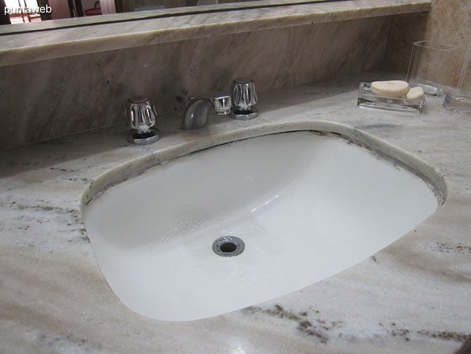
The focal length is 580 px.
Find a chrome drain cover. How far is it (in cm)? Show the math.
Position in the image: (228, 246)
Edges: (213, 247), (244, 245)
Size in the image = √((244 - 213)² + (247 - 245)²) = 31 px
Actual size ≈ 4.6 cm
Depth = focal length · actual size / size in the image = 580 · 4.6 / 31 = 86.1 cm
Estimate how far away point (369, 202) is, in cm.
83.3
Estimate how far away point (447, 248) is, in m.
0.628
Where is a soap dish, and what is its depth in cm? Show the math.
Position in the image: (387, 101)
Edges: (358, 95), (423, 108)
Size in the image = √((423 - 358)² + (108 - 95)²) = 66 px
Actual size ≈ 10.6 cm
Depth = focal length · actual size / size in the image = 580 · 10.6 / 66 = 93.2 cm
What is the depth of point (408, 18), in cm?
105.6
